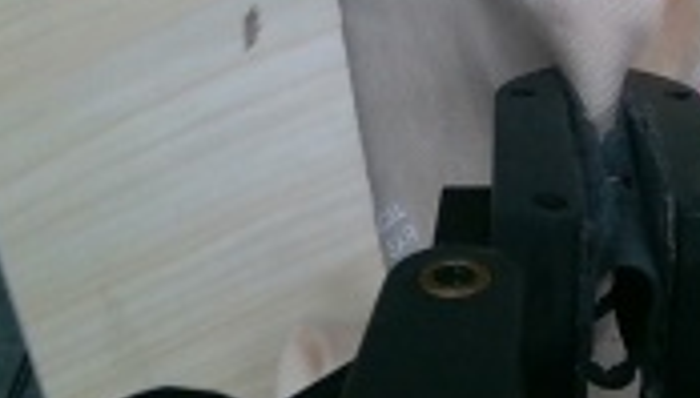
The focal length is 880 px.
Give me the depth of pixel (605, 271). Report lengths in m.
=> ~0.089 m.
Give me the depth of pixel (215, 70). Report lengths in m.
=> ~0.324 m.
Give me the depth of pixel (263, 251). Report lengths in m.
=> ~0.311 m.
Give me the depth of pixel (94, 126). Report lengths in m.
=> ~0.332 m.
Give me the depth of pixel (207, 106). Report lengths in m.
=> ~0.323 m.
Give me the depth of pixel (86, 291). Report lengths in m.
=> ~0.325 m.
